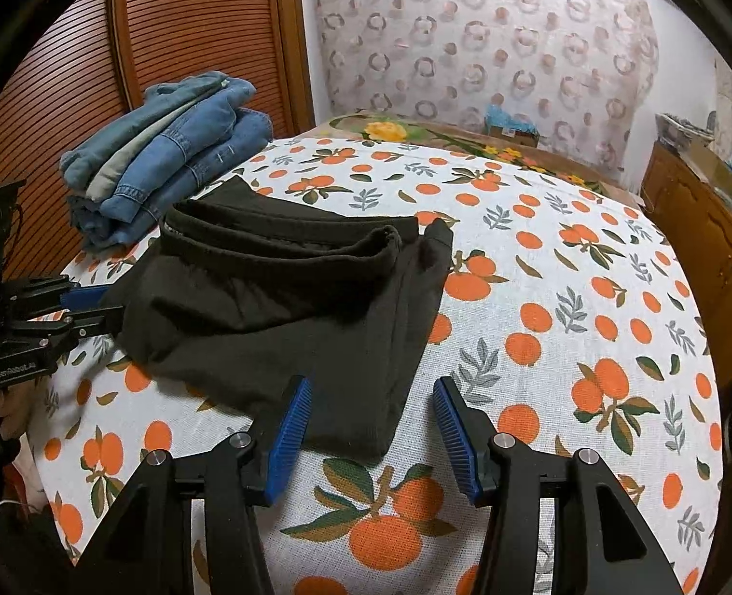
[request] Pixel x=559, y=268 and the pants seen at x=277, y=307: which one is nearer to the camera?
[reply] the pants seen at x=277, y=307
